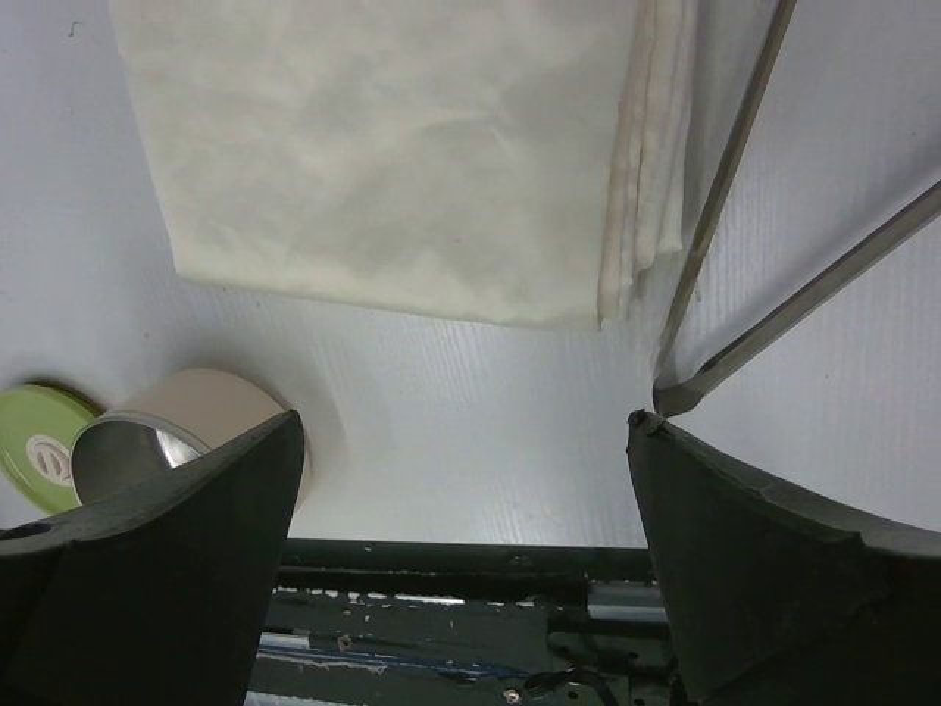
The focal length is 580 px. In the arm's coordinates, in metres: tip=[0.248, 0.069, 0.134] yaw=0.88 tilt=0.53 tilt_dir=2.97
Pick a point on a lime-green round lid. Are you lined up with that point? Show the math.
Lime-green round lid: at (40, 418)
Spot straight below the gripper: (534, 296)
Offset right in the picture ~ -0.328 m
Offset up in the picture ~ -0.119 m
Picture right, in the arm's axes = (cos(yaw), sin(yaw)) = (cos(0.88), sin(0.88)) = (0.637, 0.771)
Picture up, in the arm's axes = (-sin(yaw), cos(yaw)) = (-0.771, 0.637)
Move = offset right * picture right + offset up * picture up = -0.328 * (0.637, 0.771) + (-0.119) * (-0.771, 0.637) = (-0.117, -0.329) m
Target = tip + move = (0.248, 0.069) + (-0.117, -0.329) = (0.131, -0.260) m
Distance to move = sqrt((-0.117)**2 + (-0.329)**2) = 0.349 m
Lined up (within 0.02 m)? 0.349 >= 0.02, so no
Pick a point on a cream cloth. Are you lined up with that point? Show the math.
Cream cloth: at (433, 158)
Spot straight below the gripper: (534, 296)
Offset right in the picture ~ -0.045 m
Offset up in the picture ~ 0.053 m
Picture right, in the arm's axes = (cos(yaw), sin(yaw)) = (cos(0.88), sin(0.88)) = (0.637, 0.771)
Picture up, in the arm's axes = (-sin(yaw), cos(yaw)) = (-0.771, 0.637)
Move = offset right * picture right + offset up * picture up = -0.045 * (0.637, 0.771) + 0.053 * (-0.771, 0.637) = (-0.070, -0.001) m
Target = tip + move = (0.248, 0.069) + (-0.070, -0.001) = (0.178, 0.068) m
Distance to move = sqrt((-0.070)**2 + (-0.001)**2) = 0.070 m
Lined up (within 0.02 m)? 0.070 >= 0.02, so no
